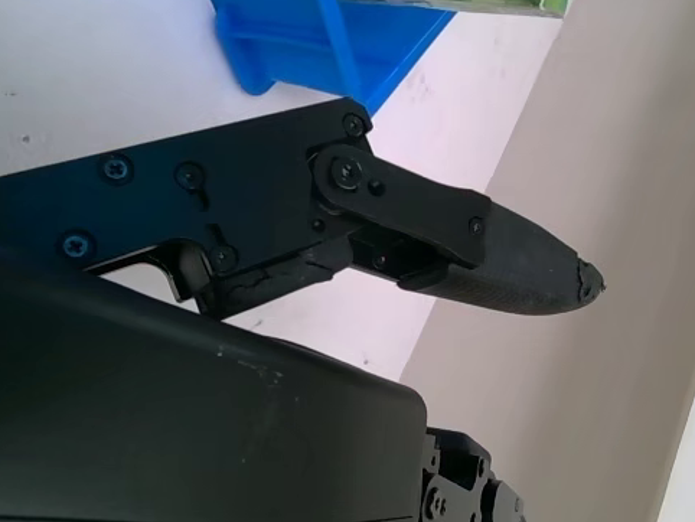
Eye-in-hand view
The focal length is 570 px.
Operator: distance from camera to the surface at (372, 19)?
Robot: The surface at (372, 19) sits about 27 centimeters away.
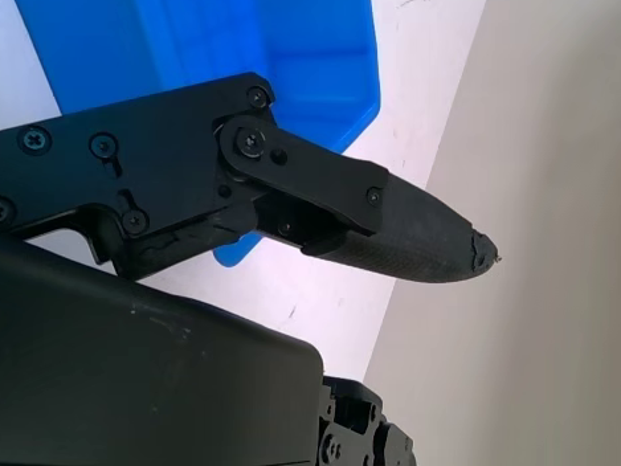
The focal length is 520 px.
Operator: distance from camera to the surface at (200, 103)?
Robot: The surface at (200, 103) sits about 8 centimeters away.
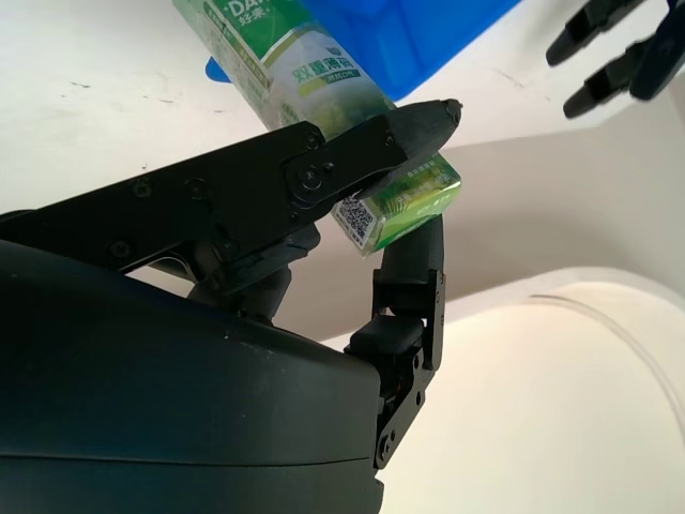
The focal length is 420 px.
Operator: distance from camera to the surface at (348, 27)?
Robot: The surface at (348, 27) sits about 29 centimeters away.
